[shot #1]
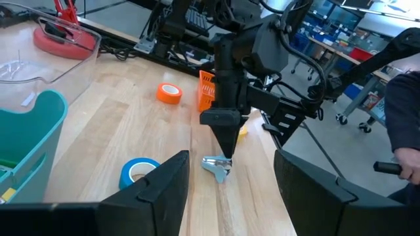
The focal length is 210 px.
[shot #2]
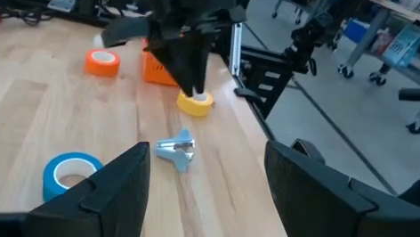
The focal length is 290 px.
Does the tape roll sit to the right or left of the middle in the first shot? left
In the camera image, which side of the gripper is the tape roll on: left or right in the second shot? left
